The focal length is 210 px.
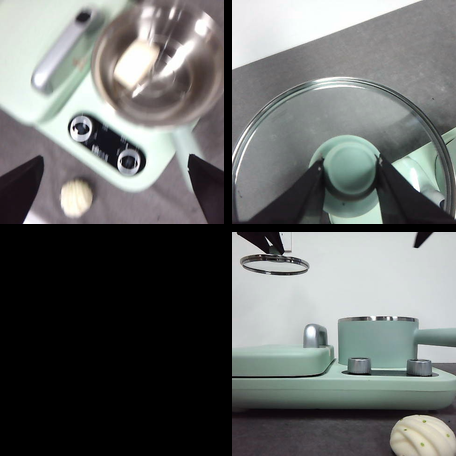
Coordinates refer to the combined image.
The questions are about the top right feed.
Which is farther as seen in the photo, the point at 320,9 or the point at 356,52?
the point at 356,52

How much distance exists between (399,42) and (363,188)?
0.54 m

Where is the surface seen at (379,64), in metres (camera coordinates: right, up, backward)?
(0.091, 0.121, -0.538)

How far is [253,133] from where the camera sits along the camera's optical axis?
0.16 metres

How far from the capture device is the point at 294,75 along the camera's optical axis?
1.690 ft

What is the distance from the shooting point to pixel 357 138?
12.0cm

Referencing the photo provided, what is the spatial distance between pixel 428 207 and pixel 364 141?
5.3cm

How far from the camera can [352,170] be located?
10.7 centimetres

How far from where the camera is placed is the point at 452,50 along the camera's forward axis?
56.4cm

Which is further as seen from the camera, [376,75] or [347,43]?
[347,43]

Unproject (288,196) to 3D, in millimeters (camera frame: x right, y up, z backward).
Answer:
(-21, -32, -81)

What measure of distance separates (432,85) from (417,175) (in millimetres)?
263

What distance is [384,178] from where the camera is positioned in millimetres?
94

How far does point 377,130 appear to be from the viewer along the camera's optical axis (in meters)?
0.46

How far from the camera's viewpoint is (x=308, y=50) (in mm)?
550

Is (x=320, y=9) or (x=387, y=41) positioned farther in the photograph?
(x=387, y=41)

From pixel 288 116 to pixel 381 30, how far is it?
34.6 centimetres
